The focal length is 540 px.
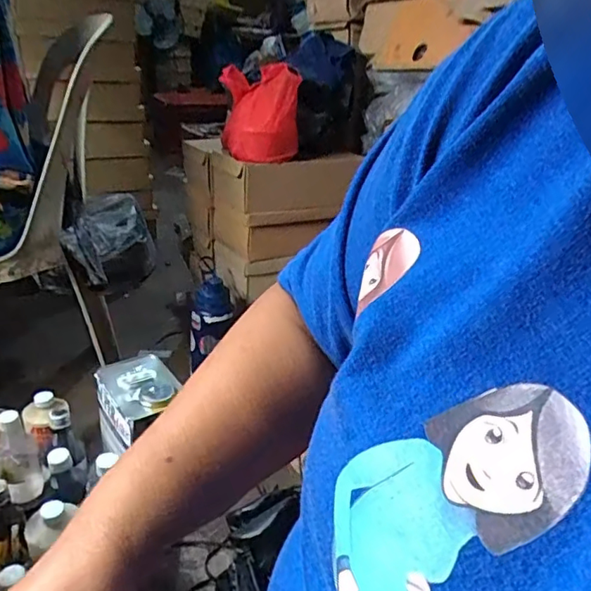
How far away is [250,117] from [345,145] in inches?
11.23

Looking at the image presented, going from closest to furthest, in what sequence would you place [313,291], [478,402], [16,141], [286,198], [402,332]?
[478,402] → [402,332] → [313,291] → [16,141] → [286,198]

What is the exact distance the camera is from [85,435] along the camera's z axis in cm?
106.7

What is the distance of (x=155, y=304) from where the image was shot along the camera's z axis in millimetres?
1598

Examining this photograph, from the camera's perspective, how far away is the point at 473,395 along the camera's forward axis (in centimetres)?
17.0

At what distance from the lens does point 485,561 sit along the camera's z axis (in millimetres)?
142

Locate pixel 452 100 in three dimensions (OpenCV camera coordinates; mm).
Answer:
(62, -77, 213)

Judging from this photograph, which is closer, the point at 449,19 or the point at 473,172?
the point at 473,172

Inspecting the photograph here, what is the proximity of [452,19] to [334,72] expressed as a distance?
308mm

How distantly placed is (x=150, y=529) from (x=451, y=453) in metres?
0.171

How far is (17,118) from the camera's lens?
0.906m

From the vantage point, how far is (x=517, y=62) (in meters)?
0.191

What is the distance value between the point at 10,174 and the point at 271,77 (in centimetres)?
51.5

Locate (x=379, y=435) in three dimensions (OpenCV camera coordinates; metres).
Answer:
(0.027, 0.045, 0.174)

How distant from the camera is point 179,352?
1.363 meters

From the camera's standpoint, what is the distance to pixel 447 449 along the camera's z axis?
16.2cm

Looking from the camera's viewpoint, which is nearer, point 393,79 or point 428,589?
point 428,589

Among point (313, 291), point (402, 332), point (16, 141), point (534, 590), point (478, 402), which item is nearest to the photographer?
point (534, 590)

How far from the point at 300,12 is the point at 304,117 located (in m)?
1.837

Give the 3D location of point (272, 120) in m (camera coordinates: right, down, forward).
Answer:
(-0.045, -0.342, 1.055)

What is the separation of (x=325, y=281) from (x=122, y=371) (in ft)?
2.230

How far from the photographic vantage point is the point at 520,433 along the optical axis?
15.6 cm

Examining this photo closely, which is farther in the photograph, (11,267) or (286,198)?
(286,198)
